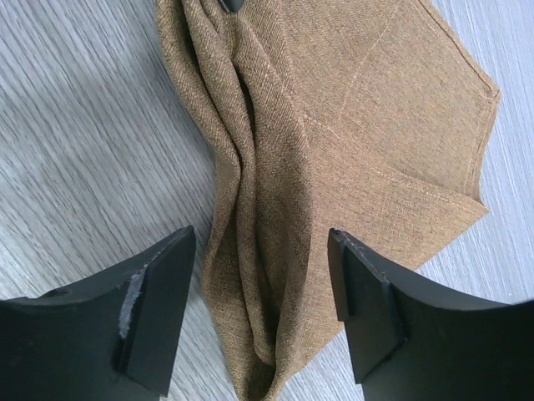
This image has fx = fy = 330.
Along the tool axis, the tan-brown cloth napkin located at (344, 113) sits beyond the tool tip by 10 cm.
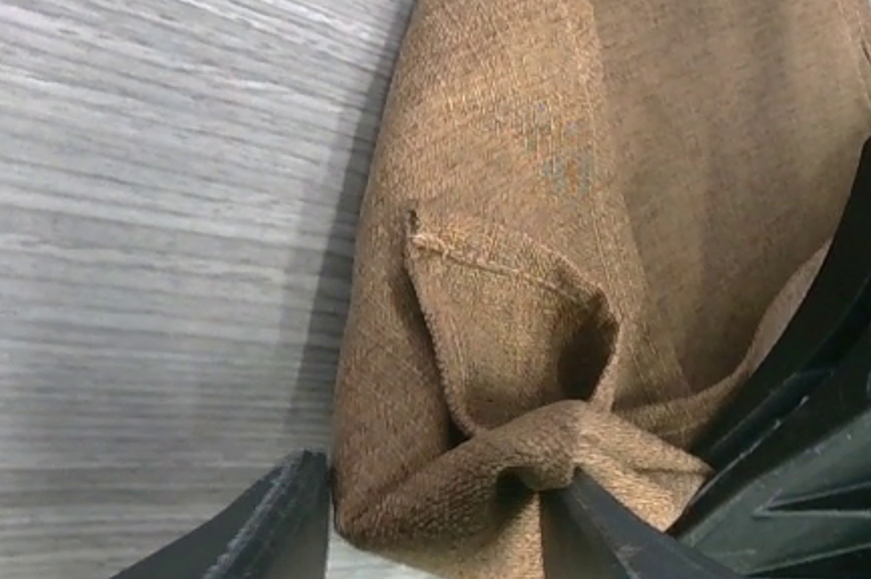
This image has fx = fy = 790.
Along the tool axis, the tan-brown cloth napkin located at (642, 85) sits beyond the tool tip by 12 cm.
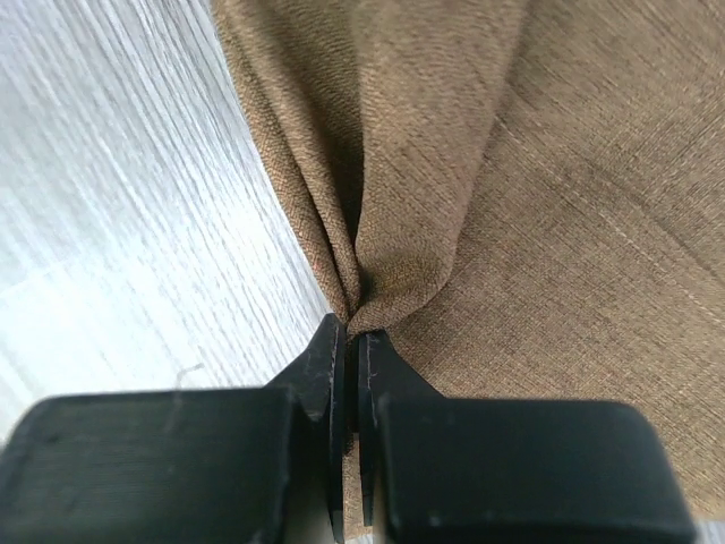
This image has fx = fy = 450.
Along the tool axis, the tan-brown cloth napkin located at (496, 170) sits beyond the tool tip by 3 cm.
